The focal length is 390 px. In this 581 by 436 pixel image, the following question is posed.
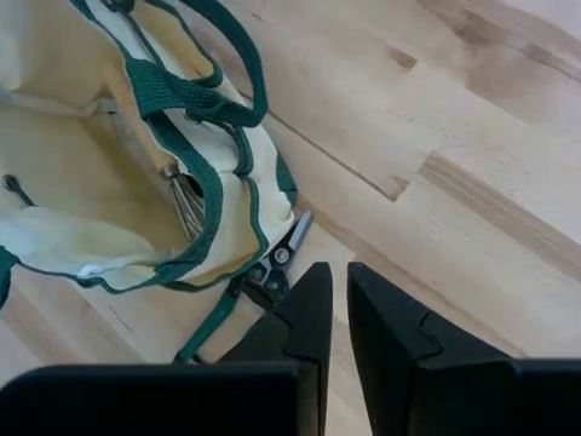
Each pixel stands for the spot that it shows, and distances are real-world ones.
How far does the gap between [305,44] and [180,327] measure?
23.9cm

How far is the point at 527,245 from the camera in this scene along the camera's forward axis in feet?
0.781

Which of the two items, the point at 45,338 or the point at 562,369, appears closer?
the point at 562,369

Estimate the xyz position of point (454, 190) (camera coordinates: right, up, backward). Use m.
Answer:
(0.107, 0.018, -0.253)

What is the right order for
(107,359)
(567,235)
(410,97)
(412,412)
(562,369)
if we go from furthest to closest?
(107,359) → (410,97) → (567,235) → (412,412) → (562,369)

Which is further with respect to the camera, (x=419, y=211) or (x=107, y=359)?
(x=107, y=359)

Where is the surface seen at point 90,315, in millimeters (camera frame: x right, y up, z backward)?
(-174, -85, -349)

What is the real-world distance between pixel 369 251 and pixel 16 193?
0.212 m

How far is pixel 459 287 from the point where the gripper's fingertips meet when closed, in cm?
17.2

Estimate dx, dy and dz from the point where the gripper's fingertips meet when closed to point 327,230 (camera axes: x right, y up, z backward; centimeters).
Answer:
(1.1, 0.9, -17.2)

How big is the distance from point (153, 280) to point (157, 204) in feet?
0.493

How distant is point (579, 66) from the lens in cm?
23.1

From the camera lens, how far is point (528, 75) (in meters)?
0.240

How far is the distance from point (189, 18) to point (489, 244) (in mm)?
285

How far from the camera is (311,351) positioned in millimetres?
61

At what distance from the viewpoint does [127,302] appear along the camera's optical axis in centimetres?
33.6

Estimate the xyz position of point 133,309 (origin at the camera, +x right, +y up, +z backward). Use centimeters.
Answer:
(-13.0, -7.6, -33.4)

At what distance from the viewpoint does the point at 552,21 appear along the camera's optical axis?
0.775ft

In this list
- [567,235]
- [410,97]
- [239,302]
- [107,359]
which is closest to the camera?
[567,235]

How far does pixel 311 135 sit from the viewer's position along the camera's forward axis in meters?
0.287

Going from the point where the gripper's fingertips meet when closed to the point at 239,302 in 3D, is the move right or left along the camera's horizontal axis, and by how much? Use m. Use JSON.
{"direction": "left", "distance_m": 0.054}

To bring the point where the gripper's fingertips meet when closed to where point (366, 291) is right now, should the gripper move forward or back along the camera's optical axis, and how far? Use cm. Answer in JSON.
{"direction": "back", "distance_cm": 2.3}

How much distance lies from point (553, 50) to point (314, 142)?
16.3 cm

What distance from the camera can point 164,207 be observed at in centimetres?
30.3

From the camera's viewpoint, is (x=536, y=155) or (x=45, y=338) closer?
(x=536, y=155)

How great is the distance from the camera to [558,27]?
0.771ft

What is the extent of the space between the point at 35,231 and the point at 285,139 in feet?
0.551
